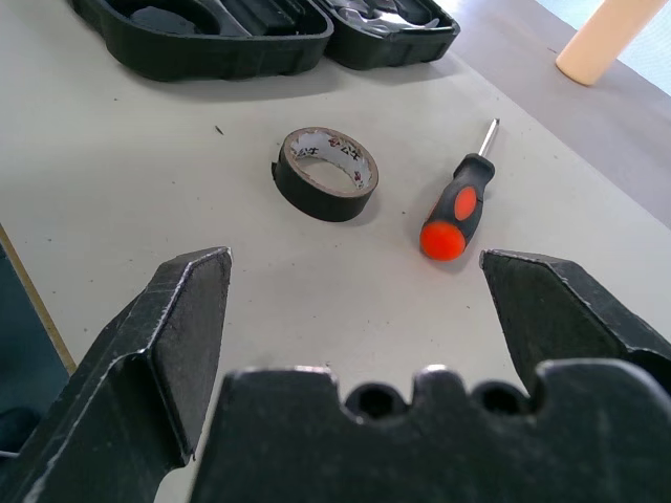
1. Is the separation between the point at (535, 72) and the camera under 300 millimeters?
nope
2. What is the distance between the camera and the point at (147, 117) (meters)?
0.206 meters
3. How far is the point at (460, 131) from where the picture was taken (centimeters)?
30.5 centimeters
